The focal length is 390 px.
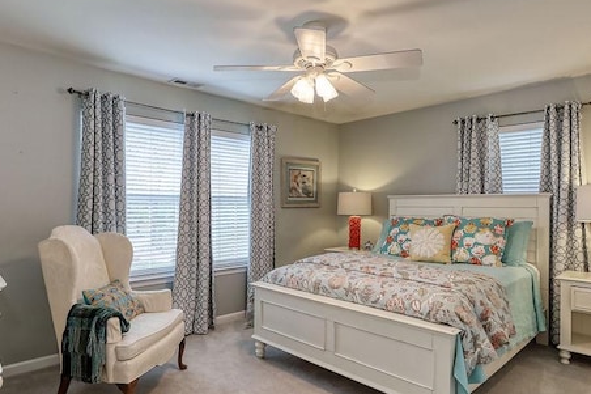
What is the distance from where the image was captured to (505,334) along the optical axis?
2702 mm

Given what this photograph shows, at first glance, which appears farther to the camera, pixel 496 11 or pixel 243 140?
pixel 243 140

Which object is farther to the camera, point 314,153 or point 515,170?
point 314,153

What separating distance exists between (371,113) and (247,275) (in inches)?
103

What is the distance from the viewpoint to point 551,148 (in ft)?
12.6

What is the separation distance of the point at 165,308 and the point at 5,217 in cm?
139

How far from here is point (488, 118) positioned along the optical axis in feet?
14.0

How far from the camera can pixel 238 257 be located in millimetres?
4461

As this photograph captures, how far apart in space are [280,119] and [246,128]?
23.0 inches

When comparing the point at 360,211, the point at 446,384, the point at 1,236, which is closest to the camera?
the point at 446,384

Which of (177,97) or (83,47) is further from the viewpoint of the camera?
(177,97)

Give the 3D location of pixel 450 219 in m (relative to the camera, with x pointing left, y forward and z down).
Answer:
(-1.58, 4.08, 0.23)

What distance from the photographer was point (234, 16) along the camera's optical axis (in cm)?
247

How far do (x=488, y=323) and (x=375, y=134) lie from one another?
3.17 m

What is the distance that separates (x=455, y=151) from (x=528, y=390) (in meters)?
2.56

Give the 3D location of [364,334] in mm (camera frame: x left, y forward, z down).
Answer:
(-460, 2650, 934)

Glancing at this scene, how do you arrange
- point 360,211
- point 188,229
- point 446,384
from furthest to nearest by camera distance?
point 360,211
point 188,229
point 446,384

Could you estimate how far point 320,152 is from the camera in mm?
5452

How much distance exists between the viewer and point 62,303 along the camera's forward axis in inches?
97.2

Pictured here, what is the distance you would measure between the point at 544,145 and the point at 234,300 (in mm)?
3558

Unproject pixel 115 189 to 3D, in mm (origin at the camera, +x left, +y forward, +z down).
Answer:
(1590, 3324, -69)

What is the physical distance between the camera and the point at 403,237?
412 centimetres

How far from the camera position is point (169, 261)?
3.83m
